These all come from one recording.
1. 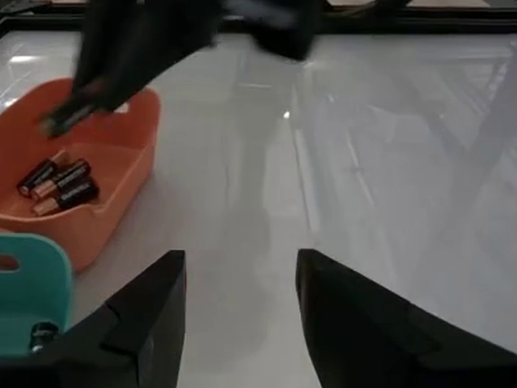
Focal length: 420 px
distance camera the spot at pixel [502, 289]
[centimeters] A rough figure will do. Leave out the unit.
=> 28
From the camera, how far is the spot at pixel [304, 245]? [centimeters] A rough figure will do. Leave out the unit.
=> 29
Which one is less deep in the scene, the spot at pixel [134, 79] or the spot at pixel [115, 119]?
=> spot at pixel [134, 79]
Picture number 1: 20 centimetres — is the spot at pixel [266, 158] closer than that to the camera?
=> no
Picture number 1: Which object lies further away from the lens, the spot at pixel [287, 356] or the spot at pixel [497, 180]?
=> spot at pixel [497, 180]
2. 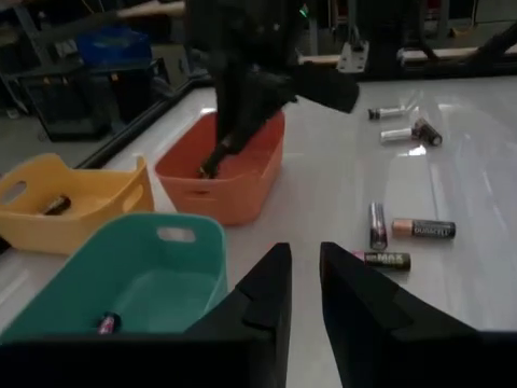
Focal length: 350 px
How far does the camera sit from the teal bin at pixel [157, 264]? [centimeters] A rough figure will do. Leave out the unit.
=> 29
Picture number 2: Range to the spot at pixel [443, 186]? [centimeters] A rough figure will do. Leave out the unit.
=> 34
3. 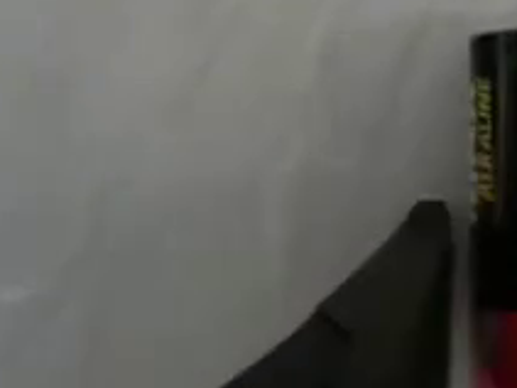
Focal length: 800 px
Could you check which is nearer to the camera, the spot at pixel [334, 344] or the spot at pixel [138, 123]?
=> spot at pixel [334, 344]
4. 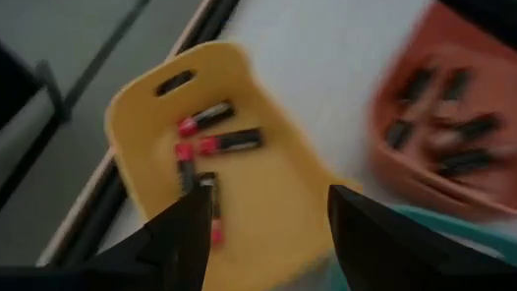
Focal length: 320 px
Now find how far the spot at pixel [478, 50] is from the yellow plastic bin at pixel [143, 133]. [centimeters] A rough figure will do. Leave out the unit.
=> 26
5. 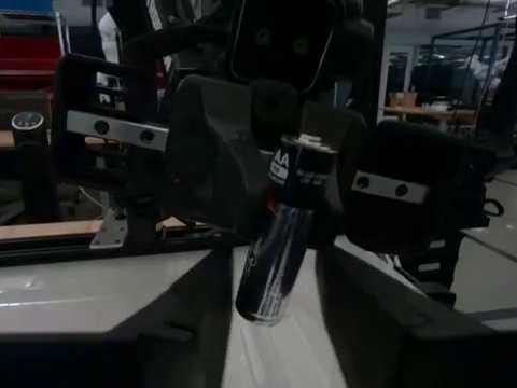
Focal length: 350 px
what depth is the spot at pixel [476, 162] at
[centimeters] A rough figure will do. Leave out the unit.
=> 67
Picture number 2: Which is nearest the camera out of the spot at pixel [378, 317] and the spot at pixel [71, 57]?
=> spot at pixel [378, 317]
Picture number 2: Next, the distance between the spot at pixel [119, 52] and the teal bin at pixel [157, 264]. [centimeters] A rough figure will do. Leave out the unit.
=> 325
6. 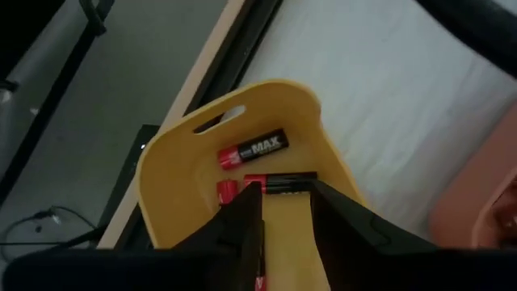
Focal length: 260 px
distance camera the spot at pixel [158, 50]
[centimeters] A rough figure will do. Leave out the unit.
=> 77
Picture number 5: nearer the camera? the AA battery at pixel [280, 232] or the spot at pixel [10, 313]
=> AA battery at pixel [280, 232]
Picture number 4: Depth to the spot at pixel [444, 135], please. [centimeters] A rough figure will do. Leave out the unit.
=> 22
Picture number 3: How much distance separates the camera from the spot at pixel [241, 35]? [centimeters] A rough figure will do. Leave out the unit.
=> 10
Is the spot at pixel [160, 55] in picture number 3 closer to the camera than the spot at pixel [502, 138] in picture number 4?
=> yes
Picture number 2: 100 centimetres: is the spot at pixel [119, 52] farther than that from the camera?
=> yes
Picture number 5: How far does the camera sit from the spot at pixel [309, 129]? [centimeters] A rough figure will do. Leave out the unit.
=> 15
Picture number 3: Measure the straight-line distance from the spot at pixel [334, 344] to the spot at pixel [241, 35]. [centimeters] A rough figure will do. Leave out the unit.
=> 5
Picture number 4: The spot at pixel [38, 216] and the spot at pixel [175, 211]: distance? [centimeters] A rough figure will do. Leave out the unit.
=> 100
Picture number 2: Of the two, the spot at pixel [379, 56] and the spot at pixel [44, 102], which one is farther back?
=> spot at pixel [44, 102]
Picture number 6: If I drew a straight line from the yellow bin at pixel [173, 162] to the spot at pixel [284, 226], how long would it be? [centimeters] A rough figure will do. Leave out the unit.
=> 8
